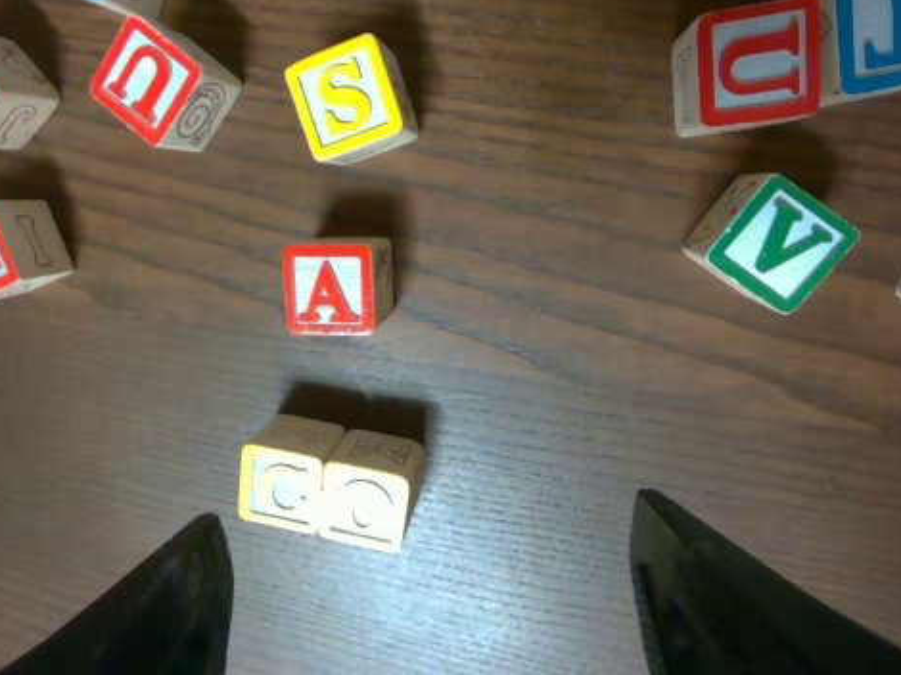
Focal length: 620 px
Looking across the image horizontally, which side of the red-lettered cube located at (338, 269) are the gripper fingers on? right
Looking across the image horizontally, which side of the block located at (769, 242) are the gripper fingers on? left
Looking at the photo, should the gripper move up or down to increase its distance from the block located at (769, 242)? down
